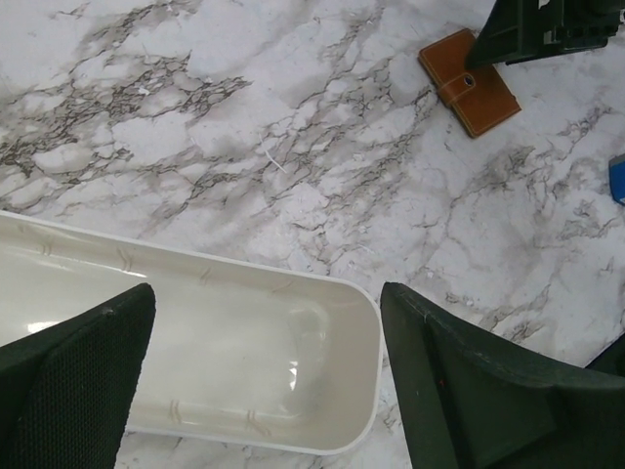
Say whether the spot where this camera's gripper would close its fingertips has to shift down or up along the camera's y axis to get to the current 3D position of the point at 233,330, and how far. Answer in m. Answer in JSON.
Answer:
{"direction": "down", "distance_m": 0.052}

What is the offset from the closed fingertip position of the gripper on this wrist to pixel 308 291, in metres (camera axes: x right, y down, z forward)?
(0.012, 0.023, 0.170)

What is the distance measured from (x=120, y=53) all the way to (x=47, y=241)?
0.17m

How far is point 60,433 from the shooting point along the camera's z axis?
0.08m

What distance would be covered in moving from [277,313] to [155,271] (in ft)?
0.32

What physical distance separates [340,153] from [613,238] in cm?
32.0

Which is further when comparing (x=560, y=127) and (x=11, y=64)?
(x=560, y=127)

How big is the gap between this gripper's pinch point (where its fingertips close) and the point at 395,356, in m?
0.05

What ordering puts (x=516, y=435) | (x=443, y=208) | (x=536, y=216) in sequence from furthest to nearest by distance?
(x=536, y=216), (x=443, y=208), (x=516, y=435)

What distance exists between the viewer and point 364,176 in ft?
1.27

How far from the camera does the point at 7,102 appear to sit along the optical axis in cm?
30.2

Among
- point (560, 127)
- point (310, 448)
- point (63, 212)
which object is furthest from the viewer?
point (560, 127)

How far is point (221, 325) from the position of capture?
1.029 ft

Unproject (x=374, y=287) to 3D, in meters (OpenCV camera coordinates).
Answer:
(0.052, 0.045, 0.363)

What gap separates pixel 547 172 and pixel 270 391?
0.37 m

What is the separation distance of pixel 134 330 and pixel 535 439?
0.344ft

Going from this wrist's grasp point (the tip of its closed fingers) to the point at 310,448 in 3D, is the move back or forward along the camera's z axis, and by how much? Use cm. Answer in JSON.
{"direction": "forward", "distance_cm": 10.0}

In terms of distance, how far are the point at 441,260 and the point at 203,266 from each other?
0.22 meters

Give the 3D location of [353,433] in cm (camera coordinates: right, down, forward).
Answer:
(2.5, 12.2, 25.8)

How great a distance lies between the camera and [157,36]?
0.35 m

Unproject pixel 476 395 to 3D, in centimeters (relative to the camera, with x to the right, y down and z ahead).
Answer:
(3.0, 3.0, 8.0)

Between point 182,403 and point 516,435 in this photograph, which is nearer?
point 516,435

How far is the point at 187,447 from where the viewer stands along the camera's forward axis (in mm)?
286

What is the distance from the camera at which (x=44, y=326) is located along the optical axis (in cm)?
27.5

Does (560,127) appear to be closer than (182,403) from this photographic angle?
No

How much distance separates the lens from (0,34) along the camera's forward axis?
1.026 feet

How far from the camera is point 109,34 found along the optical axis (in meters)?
0.34
